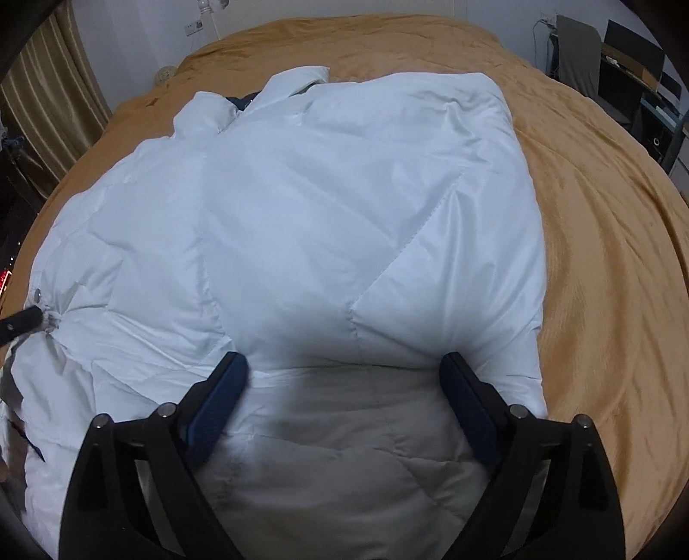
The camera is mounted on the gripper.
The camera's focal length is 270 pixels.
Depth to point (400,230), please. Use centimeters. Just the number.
10.4
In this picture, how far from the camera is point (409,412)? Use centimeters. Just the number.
9.5
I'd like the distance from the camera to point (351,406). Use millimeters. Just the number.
99
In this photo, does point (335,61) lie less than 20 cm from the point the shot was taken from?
no
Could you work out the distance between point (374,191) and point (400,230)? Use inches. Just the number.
0.8
